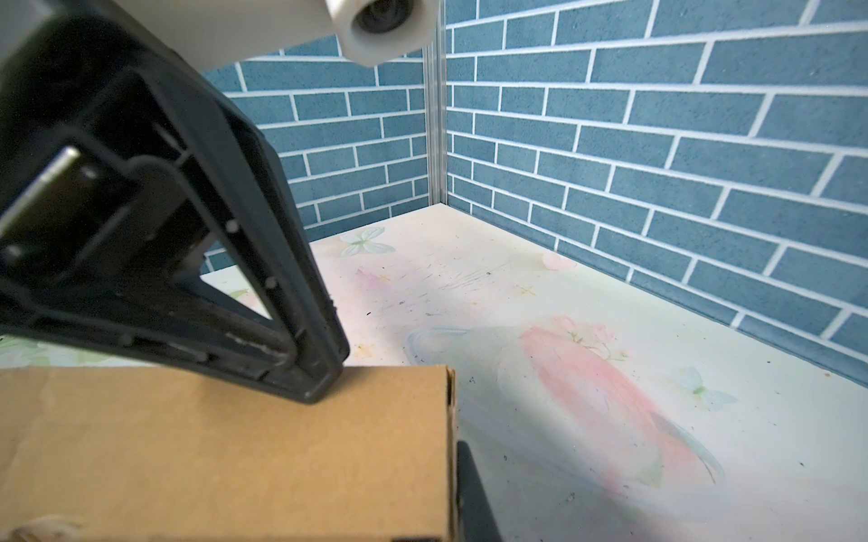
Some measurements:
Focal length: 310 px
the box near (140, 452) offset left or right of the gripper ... Left 86 mm.
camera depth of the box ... 88 mm.
